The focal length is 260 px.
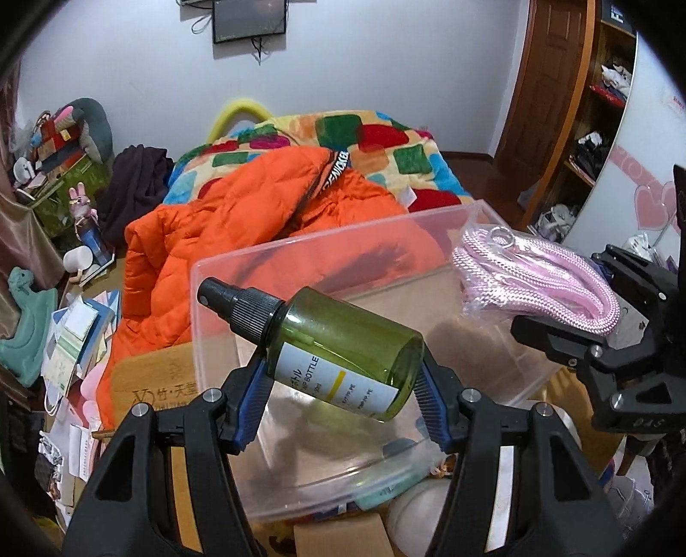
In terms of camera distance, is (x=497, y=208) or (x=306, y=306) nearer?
(x=306, y=306)

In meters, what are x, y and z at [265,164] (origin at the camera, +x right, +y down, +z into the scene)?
(-0.097, -0.140, 0.297)

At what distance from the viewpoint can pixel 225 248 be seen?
0.813 feet

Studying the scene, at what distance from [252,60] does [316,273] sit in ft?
5.06

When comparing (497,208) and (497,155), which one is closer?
(497,208)

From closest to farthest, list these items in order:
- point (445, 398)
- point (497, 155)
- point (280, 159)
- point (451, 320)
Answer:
point (445, 398) < point (451, 320) < point (280, 159) < point (497, 155)

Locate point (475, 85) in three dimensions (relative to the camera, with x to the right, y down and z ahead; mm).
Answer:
(1040, -1505, 1459)

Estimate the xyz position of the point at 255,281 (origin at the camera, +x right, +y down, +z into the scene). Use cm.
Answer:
(-6.4, 0.3, 18.5)

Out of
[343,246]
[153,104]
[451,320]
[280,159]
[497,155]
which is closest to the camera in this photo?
[343,246]

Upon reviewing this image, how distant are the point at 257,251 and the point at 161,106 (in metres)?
1.61

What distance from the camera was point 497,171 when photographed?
6.458 feet

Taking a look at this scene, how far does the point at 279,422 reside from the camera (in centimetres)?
16.4

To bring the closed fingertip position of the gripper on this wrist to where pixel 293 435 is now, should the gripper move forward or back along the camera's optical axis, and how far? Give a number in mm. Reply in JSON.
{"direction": "forward", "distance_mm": 28}

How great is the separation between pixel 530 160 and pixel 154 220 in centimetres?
237.1

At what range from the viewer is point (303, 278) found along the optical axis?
0.20 metres

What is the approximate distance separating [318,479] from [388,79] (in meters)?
1.91

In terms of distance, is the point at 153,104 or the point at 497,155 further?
the point at 497,155

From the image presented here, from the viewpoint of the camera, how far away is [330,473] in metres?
0.14

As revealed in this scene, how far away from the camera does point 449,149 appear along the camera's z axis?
1966 mm

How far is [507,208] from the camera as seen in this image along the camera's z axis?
5.216ft

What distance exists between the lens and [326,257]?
0.633 ft

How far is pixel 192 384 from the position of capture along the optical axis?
0.572 feet

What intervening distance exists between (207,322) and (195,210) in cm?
22.4

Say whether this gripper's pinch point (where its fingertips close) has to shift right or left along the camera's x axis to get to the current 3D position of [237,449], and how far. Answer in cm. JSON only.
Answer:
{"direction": "left", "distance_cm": 3.0}

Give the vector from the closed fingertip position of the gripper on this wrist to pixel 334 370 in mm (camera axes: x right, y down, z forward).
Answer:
(-3, -5, -50)

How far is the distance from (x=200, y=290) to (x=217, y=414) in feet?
0.20

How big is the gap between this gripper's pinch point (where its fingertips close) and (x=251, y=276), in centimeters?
8.9
